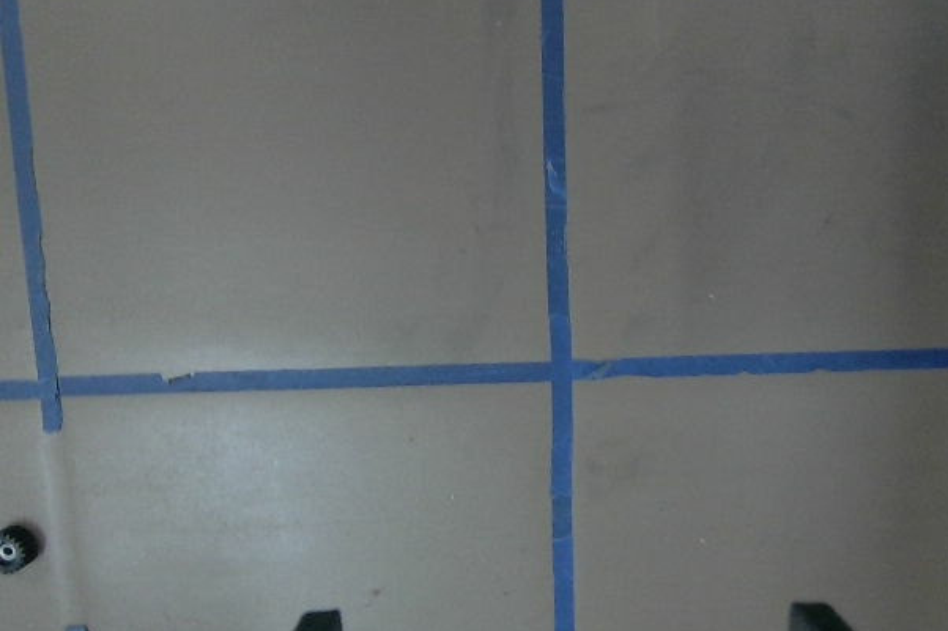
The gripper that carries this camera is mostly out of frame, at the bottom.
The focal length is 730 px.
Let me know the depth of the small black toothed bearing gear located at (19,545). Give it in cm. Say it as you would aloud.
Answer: thirty-six centimetres
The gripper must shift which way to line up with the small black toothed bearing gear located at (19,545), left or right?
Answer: left
